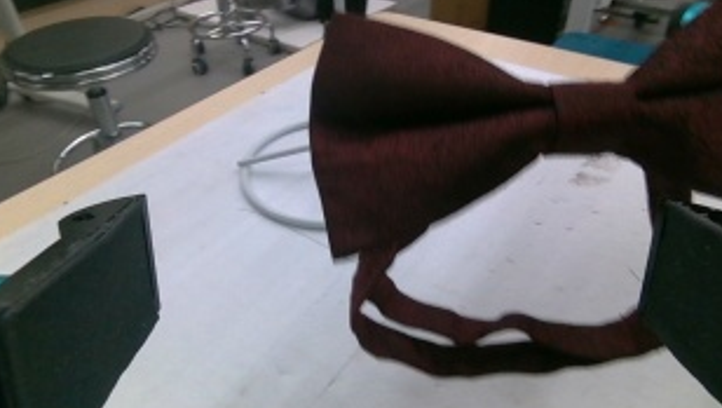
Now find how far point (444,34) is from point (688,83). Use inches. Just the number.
21.1

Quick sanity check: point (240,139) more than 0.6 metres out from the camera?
no

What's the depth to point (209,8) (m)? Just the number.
2.559

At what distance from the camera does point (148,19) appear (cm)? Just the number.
245.4

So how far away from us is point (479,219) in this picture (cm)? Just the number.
34.0

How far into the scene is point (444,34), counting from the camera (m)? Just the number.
0.620

